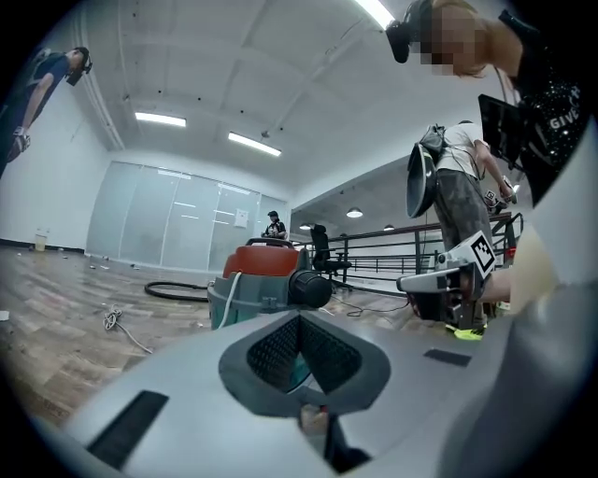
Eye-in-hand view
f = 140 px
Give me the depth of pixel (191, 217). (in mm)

About 2962 mm from the camera.

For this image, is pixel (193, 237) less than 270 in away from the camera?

yes

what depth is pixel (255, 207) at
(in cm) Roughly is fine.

That's 395 cm.

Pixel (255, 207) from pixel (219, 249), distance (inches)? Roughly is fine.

Just about 61 in.

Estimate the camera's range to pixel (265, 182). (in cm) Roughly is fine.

I'd say 418 cm.

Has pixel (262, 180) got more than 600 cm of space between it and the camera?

no

